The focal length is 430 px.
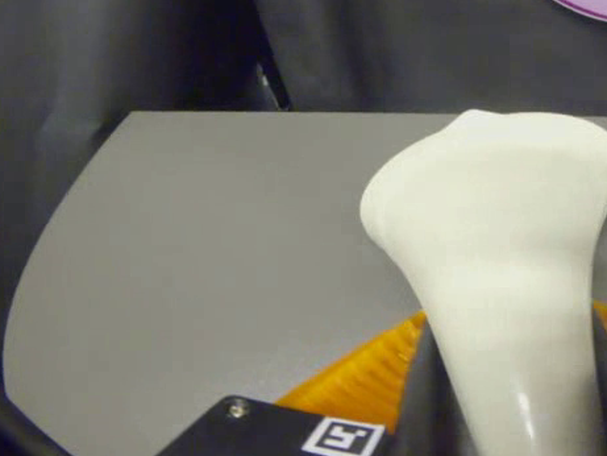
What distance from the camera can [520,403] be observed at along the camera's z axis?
0.111m

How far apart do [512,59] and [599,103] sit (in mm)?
138

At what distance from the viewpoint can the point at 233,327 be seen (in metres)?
0.213

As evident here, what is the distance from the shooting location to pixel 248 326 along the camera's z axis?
211 mm

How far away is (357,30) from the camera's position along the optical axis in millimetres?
403

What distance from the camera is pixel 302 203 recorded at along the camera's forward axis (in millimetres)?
249

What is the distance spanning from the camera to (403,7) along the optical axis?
378 mm

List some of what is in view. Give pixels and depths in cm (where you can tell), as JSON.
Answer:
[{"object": "grey table", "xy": [194, 248], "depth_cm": 25.6}, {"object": "white garment steamer", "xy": [503, 274]}]

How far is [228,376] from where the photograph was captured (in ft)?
0.648

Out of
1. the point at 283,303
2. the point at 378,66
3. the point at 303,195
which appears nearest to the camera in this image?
the point at 283,303

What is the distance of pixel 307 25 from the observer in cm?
39.8

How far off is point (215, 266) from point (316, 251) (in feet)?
0.202

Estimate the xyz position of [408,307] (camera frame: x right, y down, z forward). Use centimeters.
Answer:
(4.4, 4.1, 18.6)

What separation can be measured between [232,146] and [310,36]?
191 millimetres

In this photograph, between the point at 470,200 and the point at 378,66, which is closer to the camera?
the point at 470,200

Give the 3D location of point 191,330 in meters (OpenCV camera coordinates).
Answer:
(-0.065, 0.061, 0.221)

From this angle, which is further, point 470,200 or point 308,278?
point 308,278

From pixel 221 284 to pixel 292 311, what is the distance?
0.047 meters
